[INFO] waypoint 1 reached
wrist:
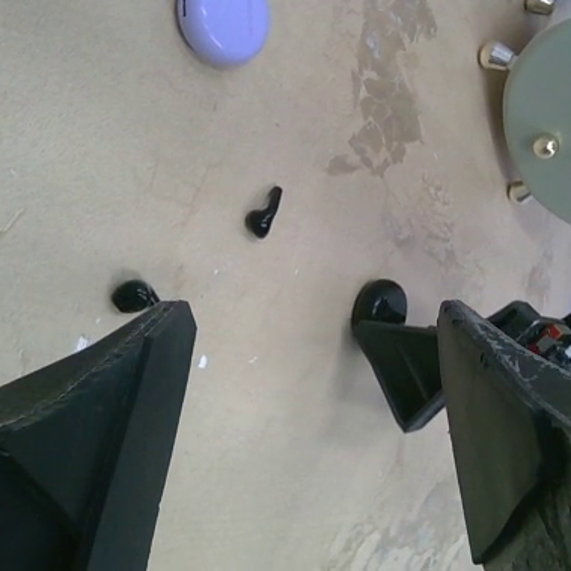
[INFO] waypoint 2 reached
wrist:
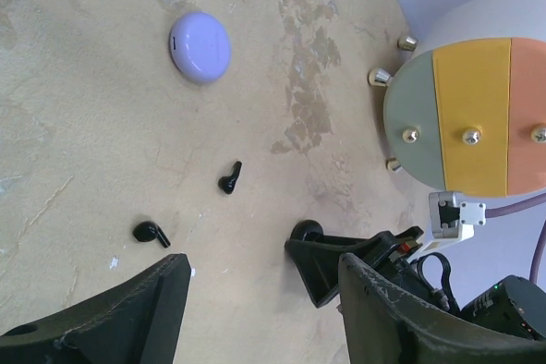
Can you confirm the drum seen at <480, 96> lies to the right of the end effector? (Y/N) Y
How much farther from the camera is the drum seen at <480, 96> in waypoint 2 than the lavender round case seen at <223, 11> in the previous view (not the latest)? 14.9 cm
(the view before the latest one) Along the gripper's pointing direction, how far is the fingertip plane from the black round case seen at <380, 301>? 14.8 cm
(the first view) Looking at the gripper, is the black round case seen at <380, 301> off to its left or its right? Right
